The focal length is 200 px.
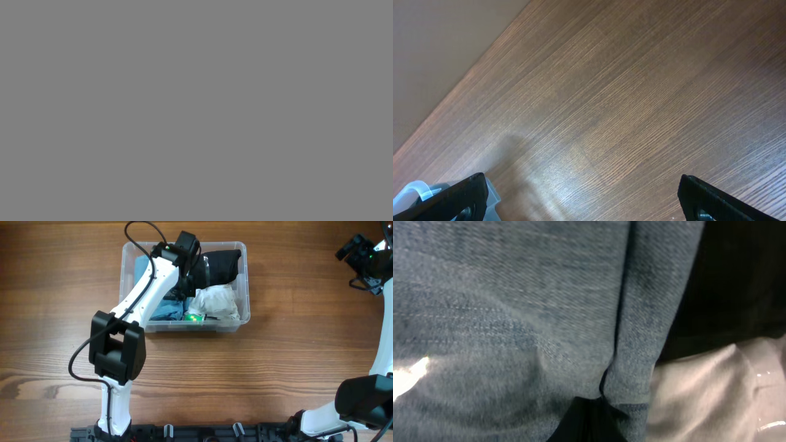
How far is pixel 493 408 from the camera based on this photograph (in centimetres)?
9.5

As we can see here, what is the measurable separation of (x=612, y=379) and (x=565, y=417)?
0.030 metres

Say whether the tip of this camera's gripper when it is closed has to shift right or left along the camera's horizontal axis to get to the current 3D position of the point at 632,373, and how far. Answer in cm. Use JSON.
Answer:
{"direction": "right", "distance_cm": 2.0}

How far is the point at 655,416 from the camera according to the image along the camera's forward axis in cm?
9.8

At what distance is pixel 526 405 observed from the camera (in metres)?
0.095

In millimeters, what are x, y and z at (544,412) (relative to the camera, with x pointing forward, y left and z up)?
(95, 22, -38)

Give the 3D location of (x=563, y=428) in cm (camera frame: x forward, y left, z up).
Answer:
(6.2, 0.8, -3.0)

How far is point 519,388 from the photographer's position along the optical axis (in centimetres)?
9.3

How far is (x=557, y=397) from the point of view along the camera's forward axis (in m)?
0.094

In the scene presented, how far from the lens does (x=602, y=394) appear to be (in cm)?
9.4

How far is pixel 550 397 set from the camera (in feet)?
0.308

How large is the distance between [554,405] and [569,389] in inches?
0.46

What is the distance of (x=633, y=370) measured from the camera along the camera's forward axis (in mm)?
88

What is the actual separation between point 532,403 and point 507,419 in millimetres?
16

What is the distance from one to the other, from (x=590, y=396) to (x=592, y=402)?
0.014m

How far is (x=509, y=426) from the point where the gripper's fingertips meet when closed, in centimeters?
4.1

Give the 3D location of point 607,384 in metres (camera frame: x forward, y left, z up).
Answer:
(0.092, -0.008, -0.024)

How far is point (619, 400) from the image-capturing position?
0.092m

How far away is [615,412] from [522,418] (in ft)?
0.148

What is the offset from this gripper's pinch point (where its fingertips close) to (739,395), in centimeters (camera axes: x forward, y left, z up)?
(0.8, -7.9, 0.1)

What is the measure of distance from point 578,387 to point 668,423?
0.049m
